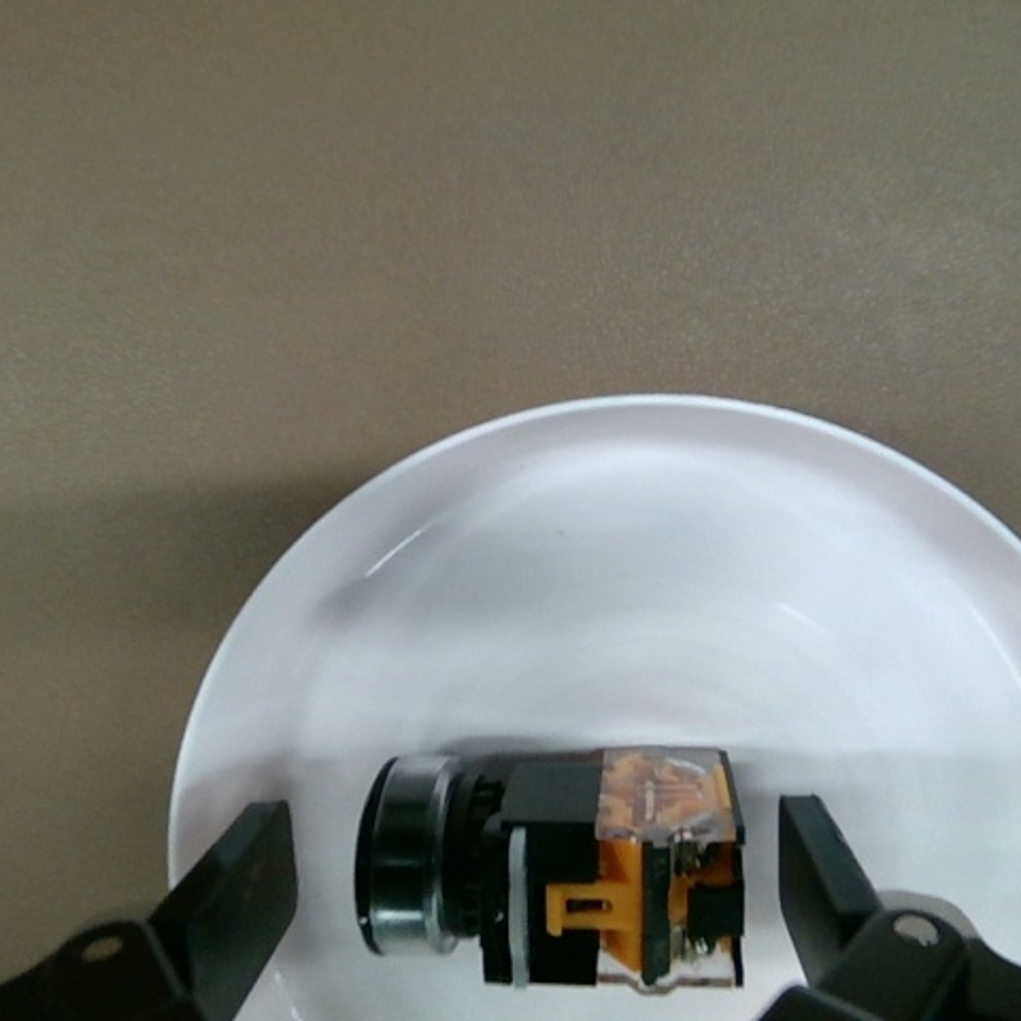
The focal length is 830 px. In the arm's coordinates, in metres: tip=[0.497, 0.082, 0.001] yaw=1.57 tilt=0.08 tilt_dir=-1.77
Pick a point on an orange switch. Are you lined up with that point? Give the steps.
Orange switch: at (562, 868)
Going straight down, the gripper lands at: (535, 813)
Gap right in the image ≈ 0.008 m
Gap up in the image ≈ 0.003 m
Image right, in the arm's axes = (cos(yaw), sin(yaw)) = (cos(1.57), sin(1.57)) = (0.001, 1.000)
Image up, in the arm's axes = (-sin(yaw), cos(yaw)) = (-1.000, 0.001)
Move = gap right × image right + gap up × image up = 0.008 × (0.001, 1.000) + 0.003 × (-1.000, 0.001) = (-0.003, 0.008) m
Goal = tip + move = (0.497, 0.082) + (-0.003, 0.008) = (0.494, 0.090) m
Length of the move = √((-0.003)² + 0.008²) = 0.009 m
Lined up (within 0.02 m)? 0.009 < 0.02, so yes
